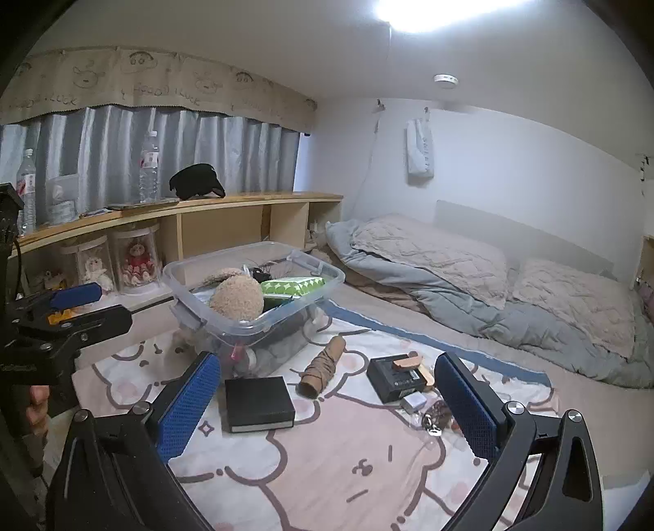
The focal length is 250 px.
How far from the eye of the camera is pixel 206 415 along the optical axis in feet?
1.20

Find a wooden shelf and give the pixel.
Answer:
[229, 208]

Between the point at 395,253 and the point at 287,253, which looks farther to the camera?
the point at 395,253

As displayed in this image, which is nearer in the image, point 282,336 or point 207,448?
point 207,448

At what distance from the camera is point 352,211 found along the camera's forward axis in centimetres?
146.0

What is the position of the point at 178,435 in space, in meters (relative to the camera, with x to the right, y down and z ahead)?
(-0.054, 0.055, 0.066)

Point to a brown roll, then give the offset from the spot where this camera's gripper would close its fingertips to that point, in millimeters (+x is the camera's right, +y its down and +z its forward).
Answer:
(323, 366), offset (-13, 141, 382)

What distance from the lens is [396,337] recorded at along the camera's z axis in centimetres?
65.7

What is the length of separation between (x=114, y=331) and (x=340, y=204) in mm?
1475

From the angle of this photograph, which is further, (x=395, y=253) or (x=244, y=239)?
(x=244, y=239)

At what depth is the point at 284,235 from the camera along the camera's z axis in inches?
52.26

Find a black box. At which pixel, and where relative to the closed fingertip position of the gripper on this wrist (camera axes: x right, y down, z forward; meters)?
(258, 402), offset (-0.120, 0.167, 0.250)

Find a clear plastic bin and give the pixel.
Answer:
[253, 293]

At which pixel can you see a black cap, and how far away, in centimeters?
[196,181], 69.7 centimeters

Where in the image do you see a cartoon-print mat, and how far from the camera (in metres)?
[347, 449], 0.352 metres

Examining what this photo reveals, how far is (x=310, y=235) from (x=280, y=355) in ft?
2.98

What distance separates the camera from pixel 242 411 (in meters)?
0.35

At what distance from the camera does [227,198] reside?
78.5cm

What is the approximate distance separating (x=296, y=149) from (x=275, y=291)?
47.86 inches

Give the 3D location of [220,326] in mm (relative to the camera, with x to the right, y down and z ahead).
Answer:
(-158, 65, 342)

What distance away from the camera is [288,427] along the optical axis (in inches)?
15.16

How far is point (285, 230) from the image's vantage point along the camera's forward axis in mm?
1314

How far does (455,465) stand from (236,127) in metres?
1.43
